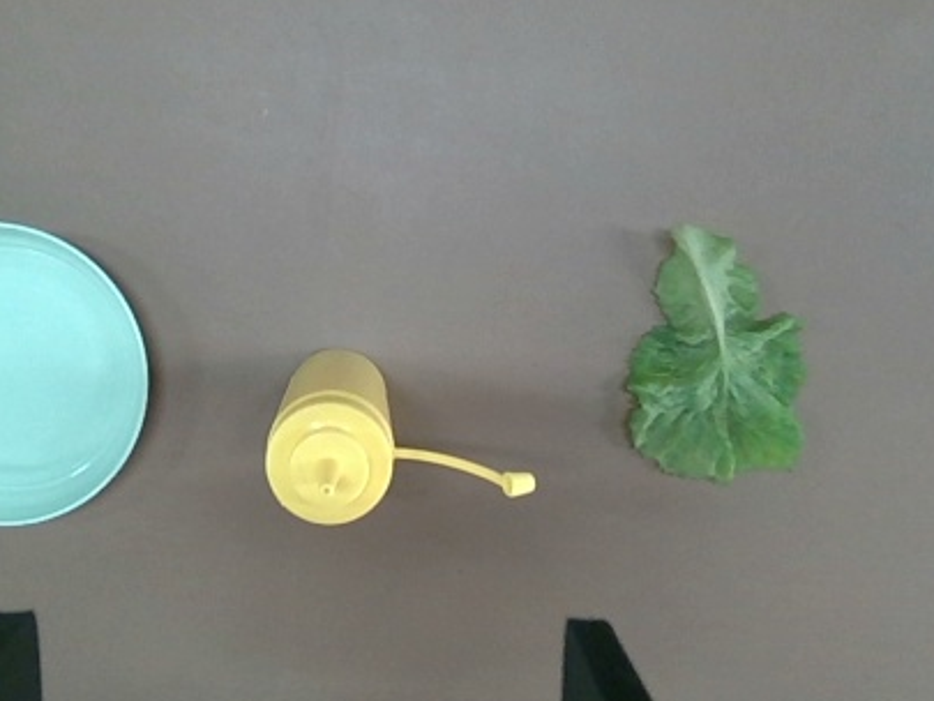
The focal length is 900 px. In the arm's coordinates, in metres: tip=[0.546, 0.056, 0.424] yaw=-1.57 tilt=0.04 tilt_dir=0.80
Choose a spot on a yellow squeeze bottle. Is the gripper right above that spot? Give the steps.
Yellow squeeze bottle: pixel (330, 443)
Where the gripper would land: (368, 350)
Offset right in the picture ≈ -0.014 m
Offset up in the picture ≈ -0.023 m
Picture right, in the arm's axes = (cos(yaw), sin(yaw)) = (cos(-1.57), sin(-1.57)) = (0.001, -1.000)
Picture up, in the arm's axes = (-sin(yaw), cos(yaw)) = (1.000, 0.001)
Move = offset right × picture right + offset up × picture up = -0.014 × (0.001, -1.000) + (-0.023) × (1.000, 0.001) = (-0.023, 0.014) m
Target = tip + move = (0.546, 0.056) + (-0.023, 0.014) = (0.523, 0.070) m
Length of the move = √((-0.023)² + 0.014²) = 0.027 m
Lined up (within 0.02 m)? 0.027 ≥ 0.02, so no
